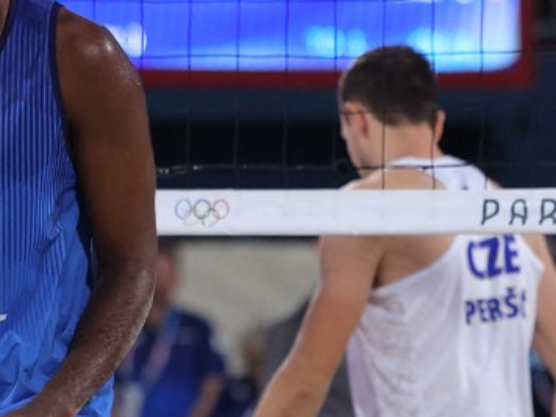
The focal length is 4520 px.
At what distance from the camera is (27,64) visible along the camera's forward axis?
883 cm

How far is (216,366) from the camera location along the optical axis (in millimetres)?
21987

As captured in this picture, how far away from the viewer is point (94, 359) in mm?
8695

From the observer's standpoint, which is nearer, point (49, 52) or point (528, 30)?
point (49, 52)

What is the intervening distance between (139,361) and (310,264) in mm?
4823

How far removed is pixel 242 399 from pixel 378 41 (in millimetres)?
3156

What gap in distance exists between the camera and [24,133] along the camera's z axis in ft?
28.9

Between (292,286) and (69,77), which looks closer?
(69,77)

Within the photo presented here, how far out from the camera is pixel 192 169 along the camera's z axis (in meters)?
11.4

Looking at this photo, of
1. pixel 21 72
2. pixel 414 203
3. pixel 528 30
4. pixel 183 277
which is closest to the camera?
pixel 21 72

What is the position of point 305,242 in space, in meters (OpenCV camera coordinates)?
(0.16, 0.20, 26.23)

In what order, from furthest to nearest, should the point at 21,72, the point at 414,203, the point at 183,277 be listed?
the point at 183,277
the point at 414,203
the point at 21,72

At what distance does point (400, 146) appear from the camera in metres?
12.0

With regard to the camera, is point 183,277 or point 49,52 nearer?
point 49,52

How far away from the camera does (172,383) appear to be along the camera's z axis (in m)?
21.9

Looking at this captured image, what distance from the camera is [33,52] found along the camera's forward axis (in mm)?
8850

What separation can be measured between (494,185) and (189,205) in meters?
1.07

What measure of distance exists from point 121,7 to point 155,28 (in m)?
0.31

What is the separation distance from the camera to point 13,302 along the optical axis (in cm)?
878

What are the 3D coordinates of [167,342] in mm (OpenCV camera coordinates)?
(-534, 652, 21948)

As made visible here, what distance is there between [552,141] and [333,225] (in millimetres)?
11515

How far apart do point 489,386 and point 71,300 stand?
9.57ft

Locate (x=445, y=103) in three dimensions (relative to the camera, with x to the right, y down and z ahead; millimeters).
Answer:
(787, -491, 21175)
